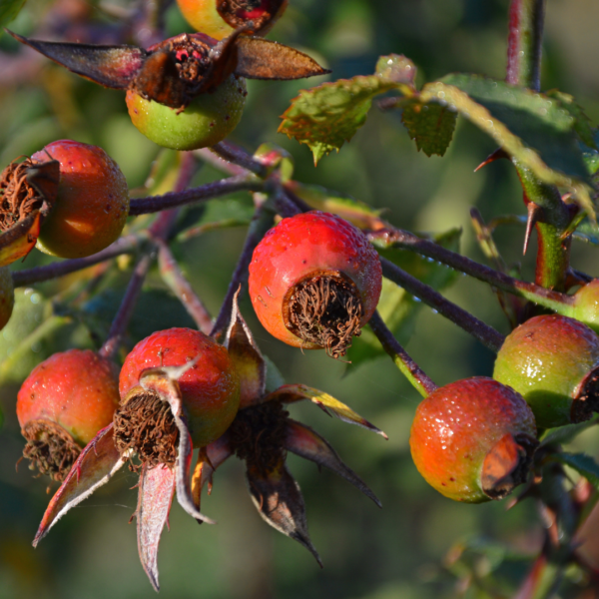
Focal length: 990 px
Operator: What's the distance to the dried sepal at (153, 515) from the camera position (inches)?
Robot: ~4.4 inches
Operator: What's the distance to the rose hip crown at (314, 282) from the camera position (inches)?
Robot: ~4.2 inches
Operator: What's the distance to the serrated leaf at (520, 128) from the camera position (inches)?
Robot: ~4.0 inches
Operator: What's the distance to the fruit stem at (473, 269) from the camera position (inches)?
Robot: ~4.8 inches
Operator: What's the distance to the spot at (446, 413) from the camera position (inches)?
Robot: ~4.3 inches
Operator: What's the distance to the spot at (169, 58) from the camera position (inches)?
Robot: ~4.2 inches
